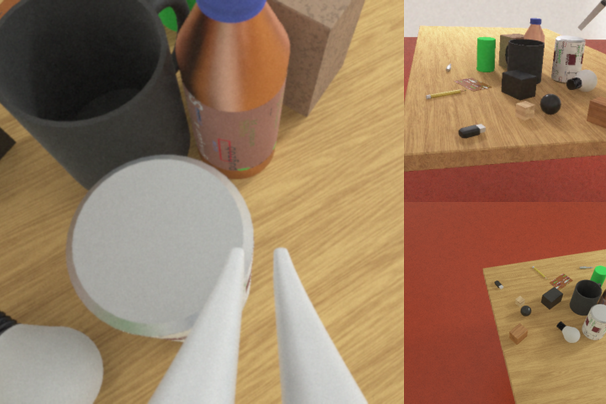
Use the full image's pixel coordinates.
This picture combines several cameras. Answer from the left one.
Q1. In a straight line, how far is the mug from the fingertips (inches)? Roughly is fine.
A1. 8

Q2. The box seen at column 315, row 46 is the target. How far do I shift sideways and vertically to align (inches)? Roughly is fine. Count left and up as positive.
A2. (-1, 3)

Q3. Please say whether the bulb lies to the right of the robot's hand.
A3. no

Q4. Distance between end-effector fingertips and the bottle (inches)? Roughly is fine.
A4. 4

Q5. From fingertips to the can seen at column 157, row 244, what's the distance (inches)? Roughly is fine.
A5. 2

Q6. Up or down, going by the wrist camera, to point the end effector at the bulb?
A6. down

